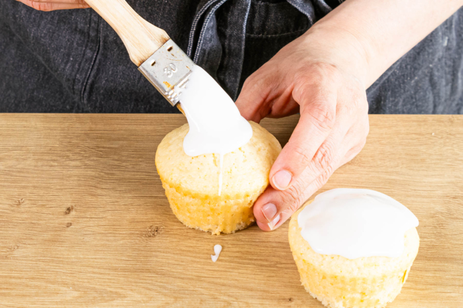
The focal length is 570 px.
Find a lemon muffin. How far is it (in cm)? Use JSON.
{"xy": [204, 181], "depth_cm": 35.9}
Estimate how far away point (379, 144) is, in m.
0.449
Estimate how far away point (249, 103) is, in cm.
41.6
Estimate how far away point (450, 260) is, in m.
0.357
